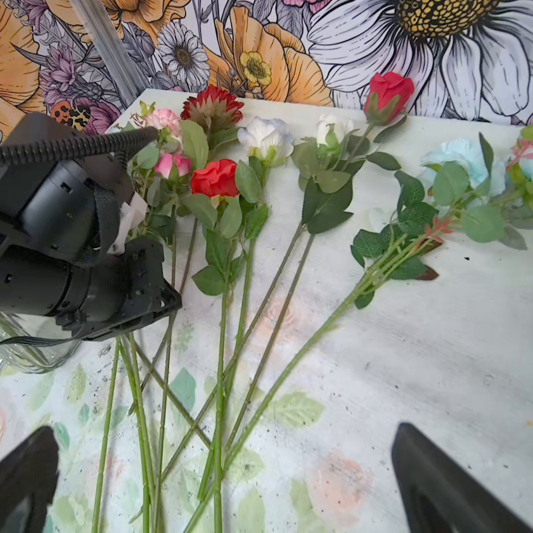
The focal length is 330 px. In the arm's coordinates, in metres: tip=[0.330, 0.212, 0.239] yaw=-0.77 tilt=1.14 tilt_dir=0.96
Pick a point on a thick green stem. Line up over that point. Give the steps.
Thick green stem: at (97, 506)
Going straight down, the gripper lands at: (318, 492)
Gap right in the image ≈ -0.204 m
Gap up in the image ≈ -0.008 m
Image right, in the arm's axes = (cos(yaw), sin(yaw)) = (cos(-0.77), sin(-0.77)) = (0.718, -0.696)
Image up, in the arm's axes = (-sin(yaw), cos(yaw)) = (0.696, 0.718)
Move = gap right × image right + gap up × image up = -0.204 × (0.718, -0.696) + (-0.008) × (0.696, 0.718) = (-0.152, 0.136) m
New position = tip + move = (0.330, 0.212) + (-0.152, 0.136) = (0.178, 0.348) m
Distance to move = √((-0.152)² + 0.136²) = 0.204 m
Lined up already (within 0.02 m)? 0.204 ≥ 0.02, so no
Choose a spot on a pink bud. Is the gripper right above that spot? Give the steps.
Pink bud: at (169, 159)
Going straight down, the gripper lands at: (318, 492)
Gap right in the image ≈ -0.146 m
Gap up in the image ≈ 0.376 m
Image right, in the arm's axes = (cos(yaw), sin(yaw)) = (cos(-0.77), sin(-0.77)) = (0.718, -0.696)
Image up, in the arm's axes = (-sin(yaw), cos(yaw)) = (0.696, 0.718)
Move = gap right × image right + gap up × image up = -0.146 × (0.718, -0.696) + 0.376 × (0.696, 0.718) = (0.157, 0.372) m
New position = tip + move = (0.330, 0.212) + (0.157, 0.372) = (0.487, 0.584) m
Distance to move = √(0.157² + 0.372²) = 0.404 m
Lined up (within 0.02 m)? 0.404 ≥ 0.02, so no
